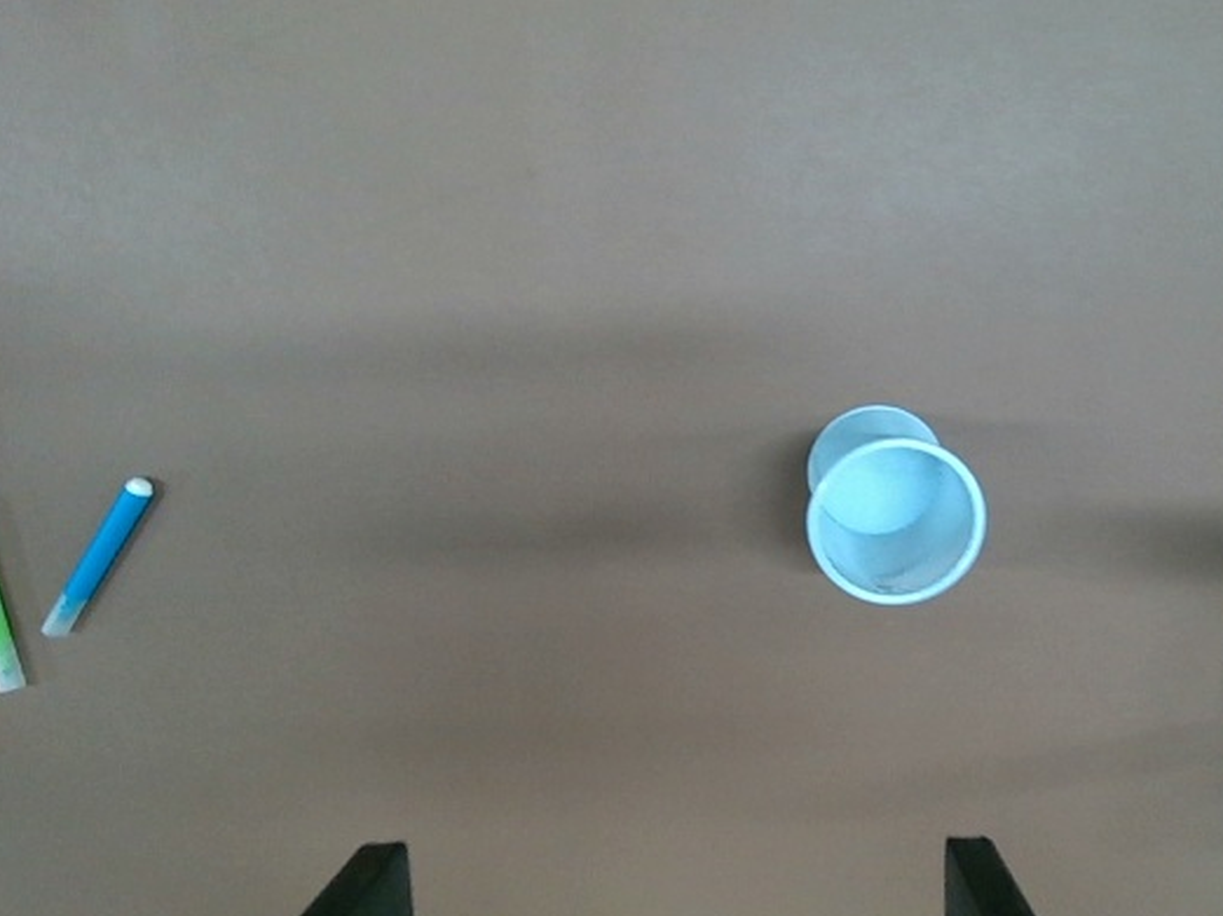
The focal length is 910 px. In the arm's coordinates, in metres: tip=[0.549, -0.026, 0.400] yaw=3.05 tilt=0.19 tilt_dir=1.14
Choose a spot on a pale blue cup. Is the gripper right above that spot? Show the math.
Pale blue cup: pixel (898, 514)
Where the gripper would land: (755, 428)
Gap right in the picture ≈ 0.087 m
Gap up in the picture ≈ -0.050 m
Picture right, in the arm's axes = (cos(yaw), sin(yaw)) = (cos(3.05), sin(3.05)) = (-0.996, 0.091)
Picture up, in the arm's axes = (-sin(yaw), cos(yaw)) = (-0.091, -0.996)
Move = gap right × picture right + gap up × picture up = 0.087 × (-0.996, 0.091) + (-0.050) × (-0.091, -0.996) = (-0.082, 0.058) m
Goal = tip + move = (0.549, -0.026) + (-0.082, 0.058) = (0.467, 0.032) m
Length of the move = √((-0.082)² + 0.058²) = 0.100 m
Lined up (within 0.02 m)? 0.100 ≥ 0.02, so no
